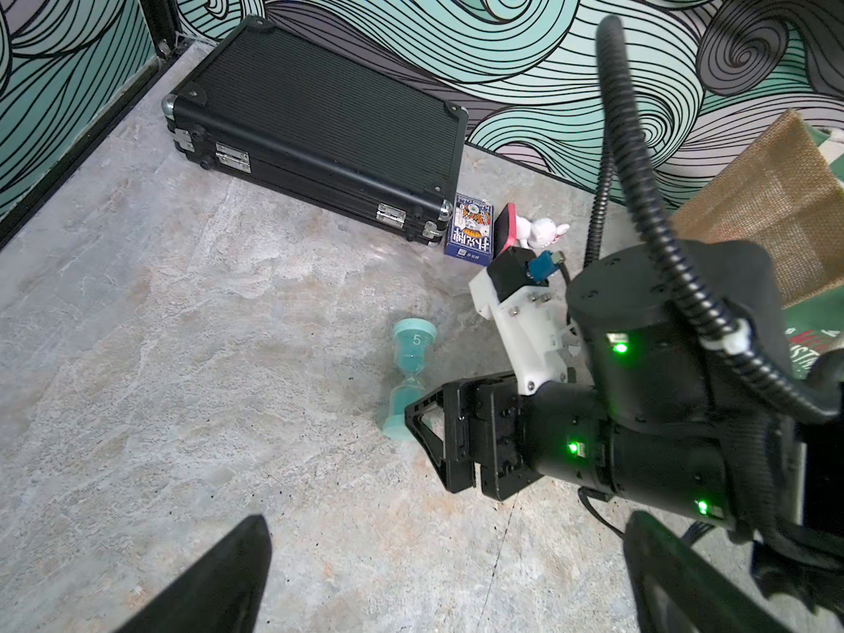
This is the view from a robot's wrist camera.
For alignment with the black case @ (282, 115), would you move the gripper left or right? left
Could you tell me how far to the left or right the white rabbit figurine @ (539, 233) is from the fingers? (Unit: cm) right: 12.3 cm
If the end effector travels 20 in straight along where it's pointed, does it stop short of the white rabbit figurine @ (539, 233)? no
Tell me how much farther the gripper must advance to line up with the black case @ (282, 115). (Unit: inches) about 14.4 in
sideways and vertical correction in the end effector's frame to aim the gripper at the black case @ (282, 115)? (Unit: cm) left: 17.3 cm, then up: 10.3 cm
